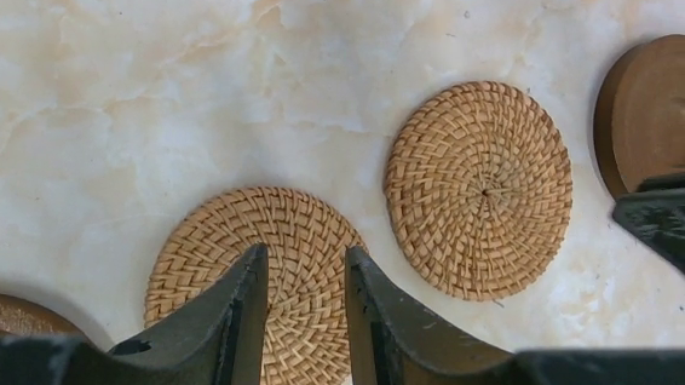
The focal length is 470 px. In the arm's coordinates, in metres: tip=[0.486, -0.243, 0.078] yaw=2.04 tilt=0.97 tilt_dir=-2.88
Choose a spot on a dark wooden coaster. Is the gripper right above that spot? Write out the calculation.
Dark wooden coaster: pixel (640, 105)
Going straight down, the gripper lands at: (274, 252)
Gap right in the picture ≈ 0.203 m
Gap up in the picture ≈ 0.075 m
Picture right, in the arm's axes = (cos(yaw), sin(yaw)) = (cos(2.04), sin(2.04)) = (-0.452, 0.892)
Picture up, in the arm's axes = (-sin(yaw), cos(yaw)) = (-0.892, -0.452)
Move = gap right × picture right + gap up × picture up = 0.203 × (-0.452, 0.892) + 0.075 × (-0.892, -0.452) = (-0.159, 0.147) m
New position = tip + move = (0.486, -0.243) + (-0.159, 0.147) = (0.327, -0.096) m
Length of the move = √((-0.159)² + 0.147²) = 0.217 m
Lined up (within 0.02 m)? 0.217 ≥ 0.02, so no
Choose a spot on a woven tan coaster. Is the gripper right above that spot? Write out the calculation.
Woven tan coaster: pixel (479, 176)
Going straight down, the gripper lands at: (274, 252)
Gap right in the picture ≈ 0.102 m
Gap up in the picture ≈ 0.035 m
Picture right, in the arm's axes = (cos(yaw), sin(yaw)) = (cos(2.04), sin(2.04)) = (-0.452, 0.892)
Picture up, in the arm's axes = (-sin(yaw), cos(yaw)) = (-0.892, -0.452)
Move = gap right × picture right + gap up × picture up = 0.102 × (-0.452, 0.892) + 0.035 × (-0.892, -0.452) = (-0.077, 0.075) m
New position = tip + move = (0.486, -0.243) + (-0.077, 0.075) = (0.409, -0.168) m
Length of the move = √((-0.077)² + 0.075²) = 0.107 m
Lined up (within 0.02 m)? 0.107 ≥ 0.02, so no
